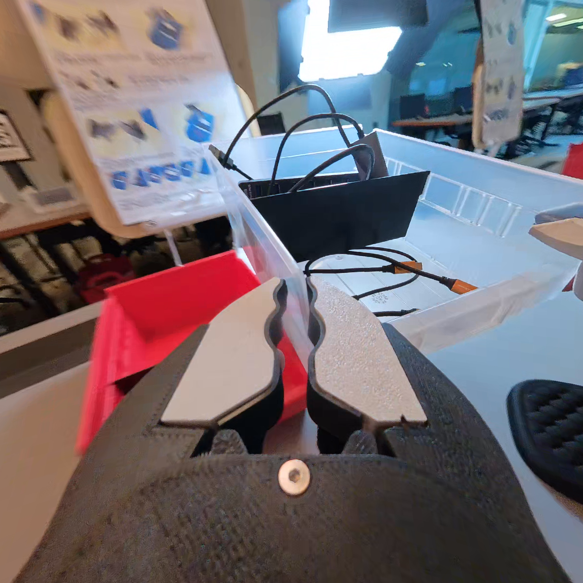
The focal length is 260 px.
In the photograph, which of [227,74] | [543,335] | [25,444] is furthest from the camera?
[227,74]

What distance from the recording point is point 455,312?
15.8 centimetres

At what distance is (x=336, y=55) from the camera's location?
612 mm

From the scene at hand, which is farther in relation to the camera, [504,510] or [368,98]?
[368,98]

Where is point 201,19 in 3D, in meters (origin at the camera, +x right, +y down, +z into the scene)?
(-0.166, -0.500, 0.500)

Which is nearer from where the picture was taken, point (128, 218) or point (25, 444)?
point (25, 444)

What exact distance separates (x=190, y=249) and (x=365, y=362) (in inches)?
107.83

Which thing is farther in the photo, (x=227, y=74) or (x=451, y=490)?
(x=227, y=74)

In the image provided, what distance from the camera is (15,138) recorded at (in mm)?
1903

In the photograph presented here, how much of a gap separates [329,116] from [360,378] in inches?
12.16

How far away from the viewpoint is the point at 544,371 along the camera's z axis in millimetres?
322

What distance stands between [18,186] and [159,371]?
116.95 inches

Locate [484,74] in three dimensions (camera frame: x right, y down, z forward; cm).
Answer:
(59.6, -66.7, 81.6)

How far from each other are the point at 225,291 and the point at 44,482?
33.0cm

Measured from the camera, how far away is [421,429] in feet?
0.20

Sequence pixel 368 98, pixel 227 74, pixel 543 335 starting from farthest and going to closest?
pixel 368 98, pixel 227 74, pixel 543 335

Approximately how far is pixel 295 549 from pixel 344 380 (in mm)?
39

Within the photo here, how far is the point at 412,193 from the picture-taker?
0.25 m

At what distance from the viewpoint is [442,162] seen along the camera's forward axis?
256mm

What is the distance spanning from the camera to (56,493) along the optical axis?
27.5 centimetres

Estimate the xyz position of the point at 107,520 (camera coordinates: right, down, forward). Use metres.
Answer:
(-0.031, 0.039, 0.044)

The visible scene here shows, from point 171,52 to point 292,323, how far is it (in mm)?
583

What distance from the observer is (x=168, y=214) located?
1.612 ft
